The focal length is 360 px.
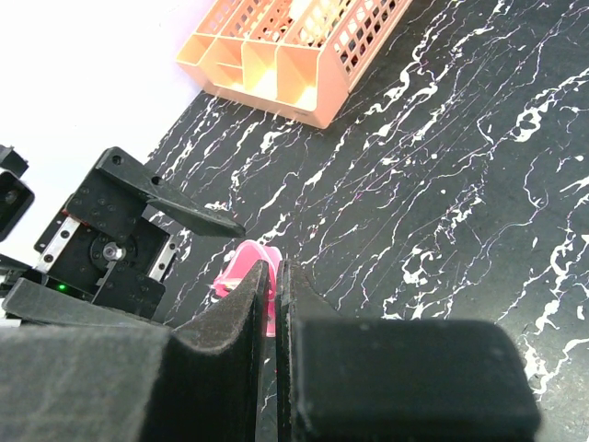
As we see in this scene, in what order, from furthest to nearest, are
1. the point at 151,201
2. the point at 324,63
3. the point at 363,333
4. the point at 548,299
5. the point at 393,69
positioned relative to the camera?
the point at 393,69 > the point at 324,63 > the point at 548,299 > the point at 151,201 > the point at 363,333

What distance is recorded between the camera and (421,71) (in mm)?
481

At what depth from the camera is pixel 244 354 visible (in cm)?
6.8

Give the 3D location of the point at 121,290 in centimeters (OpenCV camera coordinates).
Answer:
(-13.5, 5.2, 28.1)

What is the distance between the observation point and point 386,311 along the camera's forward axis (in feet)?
1.236

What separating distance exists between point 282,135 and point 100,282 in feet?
1.192

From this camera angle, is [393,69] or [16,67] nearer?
[393,69]

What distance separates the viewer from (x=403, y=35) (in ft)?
1.715

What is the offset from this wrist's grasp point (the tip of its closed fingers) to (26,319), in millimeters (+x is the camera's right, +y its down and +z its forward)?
(-155, 41, 67)

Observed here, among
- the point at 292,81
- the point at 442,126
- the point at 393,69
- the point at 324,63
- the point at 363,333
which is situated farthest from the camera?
the point at 292,81

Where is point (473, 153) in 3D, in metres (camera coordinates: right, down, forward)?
(0.198, -0.079, 0.400)

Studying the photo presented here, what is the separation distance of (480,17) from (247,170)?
1.254ft

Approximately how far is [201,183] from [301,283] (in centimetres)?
53.4

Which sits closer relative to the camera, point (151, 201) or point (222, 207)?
point (151, 201)

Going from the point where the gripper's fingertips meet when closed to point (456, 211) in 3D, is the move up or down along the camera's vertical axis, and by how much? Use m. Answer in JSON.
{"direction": "up", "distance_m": 0.031}

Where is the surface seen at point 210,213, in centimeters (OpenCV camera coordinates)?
(-6.5, -0.9, 27.7)

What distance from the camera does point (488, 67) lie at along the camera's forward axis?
434mm

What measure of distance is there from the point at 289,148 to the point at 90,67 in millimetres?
386

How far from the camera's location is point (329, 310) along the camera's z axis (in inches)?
3.56

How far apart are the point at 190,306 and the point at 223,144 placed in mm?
280

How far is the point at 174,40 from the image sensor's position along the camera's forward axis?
673 mm

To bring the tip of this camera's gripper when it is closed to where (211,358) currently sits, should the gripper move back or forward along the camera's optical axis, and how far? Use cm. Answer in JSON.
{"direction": "back", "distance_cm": 10.4}

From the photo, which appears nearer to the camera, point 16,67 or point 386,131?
point 386,131

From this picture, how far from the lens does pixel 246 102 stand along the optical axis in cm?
62.7

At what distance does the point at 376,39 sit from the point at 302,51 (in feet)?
0.405

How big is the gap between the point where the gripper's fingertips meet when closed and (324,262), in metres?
0.292

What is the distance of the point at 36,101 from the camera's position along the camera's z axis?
1.962ft
